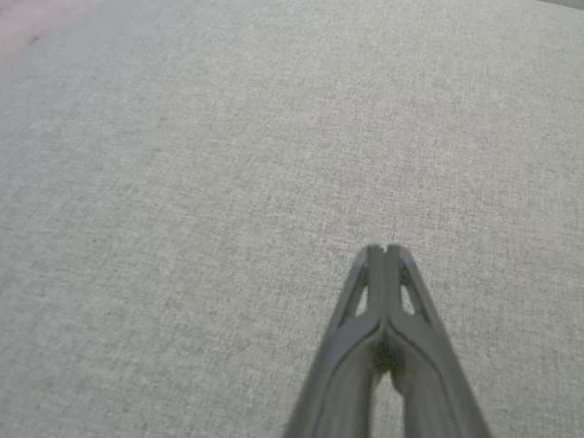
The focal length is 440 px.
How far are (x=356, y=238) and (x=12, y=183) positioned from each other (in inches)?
5.65

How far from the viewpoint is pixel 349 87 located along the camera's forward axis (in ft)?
0.765

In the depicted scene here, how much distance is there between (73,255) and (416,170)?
0.138m

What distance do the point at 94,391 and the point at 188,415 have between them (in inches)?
1.18

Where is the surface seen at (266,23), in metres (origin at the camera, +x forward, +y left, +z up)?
(0.288, 0.016, 0.125)

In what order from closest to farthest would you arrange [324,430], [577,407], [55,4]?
1. [324,430]
2. [577,407]
3. [55,4]

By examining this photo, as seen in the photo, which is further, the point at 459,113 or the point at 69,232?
the point at 459,113

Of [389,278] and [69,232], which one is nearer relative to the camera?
[389,278]

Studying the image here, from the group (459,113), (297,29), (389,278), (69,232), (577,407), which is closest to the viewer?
(389,278)

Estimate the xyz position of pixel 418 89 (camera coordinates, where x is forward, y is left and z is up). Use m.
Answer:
(0.230, -0.068, 0.071)

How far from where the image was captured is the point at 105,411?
5.57 inches

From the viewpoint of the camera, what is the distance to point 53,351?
0.505 feet

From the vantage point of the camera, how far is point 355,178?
18.9 centimetres

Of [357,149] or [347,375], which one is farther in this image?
[357,149]

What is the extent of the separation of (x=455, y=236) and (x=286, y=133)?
0.303 ft

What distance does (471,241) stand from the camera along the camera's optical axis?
164 mm

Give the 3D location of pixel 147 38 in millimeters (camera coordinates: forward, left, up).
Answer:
(280, 84, 107)

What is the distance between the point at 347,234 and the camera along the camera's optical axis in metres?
0.171

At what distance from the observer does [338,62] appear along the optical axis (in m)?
0.250

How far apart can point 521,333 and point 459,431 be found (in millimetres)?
102

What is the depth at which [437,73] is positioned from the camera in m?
0.240

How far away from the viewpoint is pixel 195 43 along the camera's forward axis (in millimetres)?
272

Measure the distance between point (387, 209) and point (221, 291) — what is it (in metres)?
0.071
